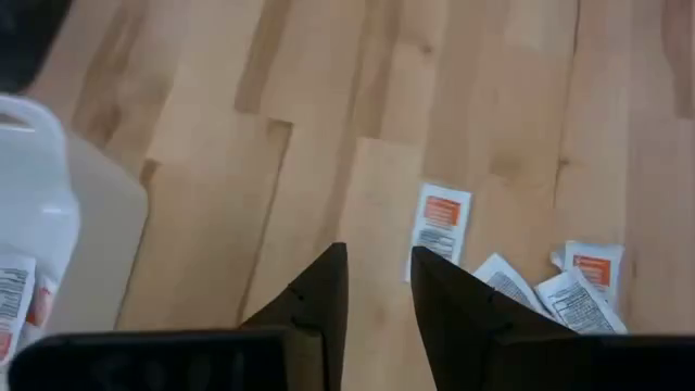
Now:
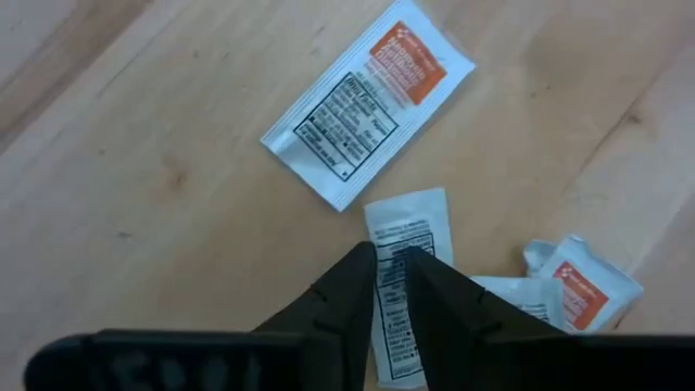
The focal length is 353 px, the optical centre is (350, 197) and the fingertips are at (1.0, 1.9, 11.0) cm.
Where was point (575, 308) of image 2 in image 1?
[596, 275]
